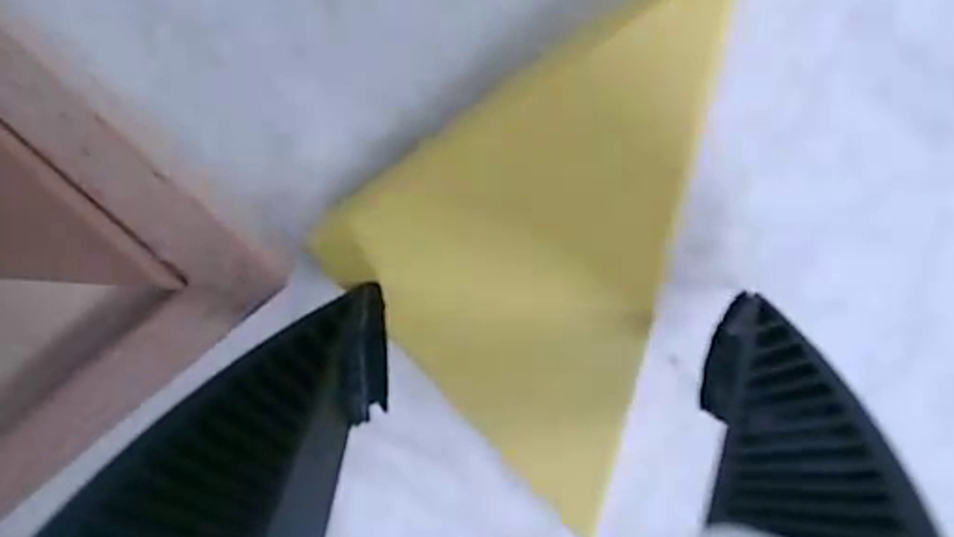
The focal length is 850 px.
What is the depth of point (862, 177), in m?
0.120
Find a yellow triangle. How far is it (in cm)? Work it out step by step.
Pixel: (562, 196)
Edges: (398, 162), (676, 237)
Size in pixels = √((676 - 398)² + (237 - 162)²) = 288 px
Real size ≈ 4.2 cm
Depth = focal length · real size / size in pixels = 850 · 4.2 / 288 = 12.4 cm
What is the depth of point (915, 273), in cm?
12.6
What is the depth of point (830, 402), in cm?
9.7
